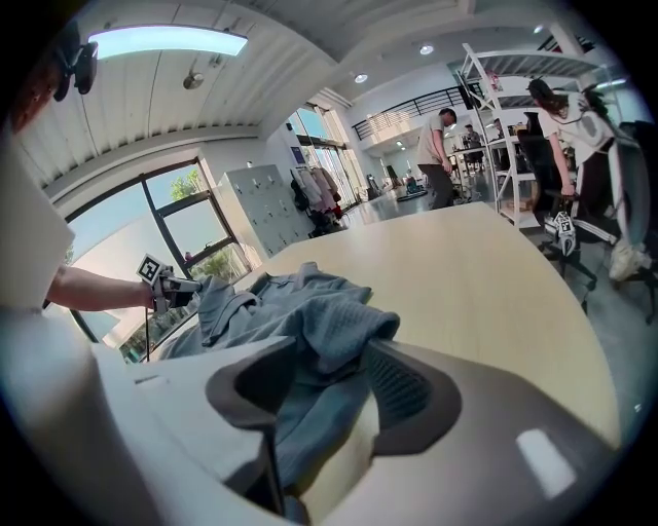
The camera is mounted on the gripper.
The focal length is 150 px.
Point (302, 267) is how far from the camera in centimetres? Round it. about 39 cm
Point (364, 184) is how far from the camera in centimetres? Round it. about 500 cm
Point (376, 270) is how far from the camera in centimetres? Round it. about 32 cm
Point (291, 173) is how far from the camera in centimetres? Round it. about 285 cm
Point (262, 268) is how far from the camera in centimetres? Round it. about 76 cm
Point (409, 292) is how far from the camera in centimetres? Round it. about 22 cm
